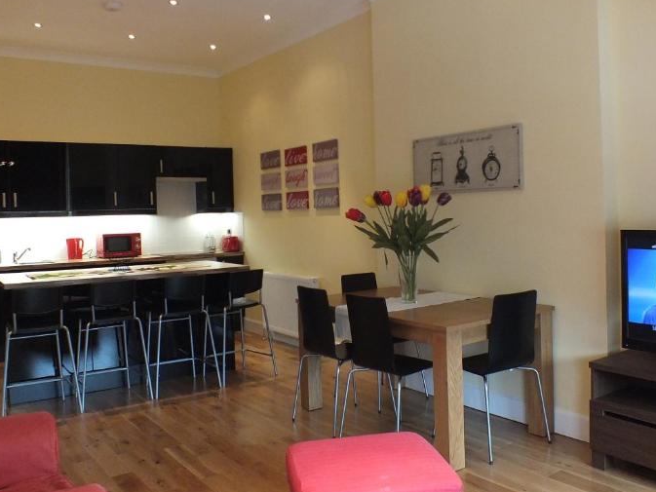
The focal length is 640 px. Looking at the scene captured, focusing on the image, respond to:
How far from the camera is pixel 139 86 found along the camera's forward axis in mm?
7491

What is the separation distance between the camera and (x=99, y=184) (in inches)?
276

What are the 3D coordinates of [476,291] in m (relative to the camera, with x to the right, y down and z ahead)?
(1.00, 0.31, 4.33)

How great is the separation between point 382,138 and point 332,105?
3.45 ft

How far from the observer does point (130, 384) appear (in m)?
5.21

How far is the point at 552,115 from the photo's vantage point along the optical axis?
3.73 metres

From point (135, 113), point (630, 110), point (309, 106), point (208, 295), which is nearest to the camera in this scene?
point (630, 110)

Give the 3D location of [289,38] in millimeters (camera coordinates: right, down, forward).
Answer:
(-392, -2098, 6391)

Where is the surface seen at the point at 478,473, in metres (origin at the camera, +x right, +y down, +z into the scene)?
(0.77, 1.17, 3.35)

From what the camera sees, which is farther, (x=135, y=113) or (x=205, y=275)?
(x=135, y=113)

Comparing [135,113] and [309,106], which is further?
[135,113]

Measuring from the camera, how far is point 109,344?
17.0 ft

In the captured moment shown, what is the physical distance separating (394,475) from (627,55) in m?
2.63

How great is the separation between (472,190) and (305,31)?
2779 millimetres

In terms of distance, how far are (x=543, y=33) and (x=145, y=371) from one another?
3.91 m

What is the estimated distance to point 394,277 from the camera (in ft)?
16.6

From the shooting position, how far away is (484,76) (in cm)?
411

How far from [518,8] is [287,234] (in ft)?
11.7

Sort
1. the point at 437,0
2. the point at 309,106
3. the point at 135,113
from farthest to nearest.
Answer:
the point at 135,113, the point at 309,106, the point at 437,0

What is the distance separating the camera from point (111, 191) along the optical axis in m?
7.09

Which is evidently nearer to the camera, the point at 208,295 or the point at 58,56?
the point at 208,295

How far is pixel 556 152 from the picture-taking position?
373cm

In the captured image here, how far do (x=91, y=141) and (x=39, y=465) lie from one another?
5436 mm
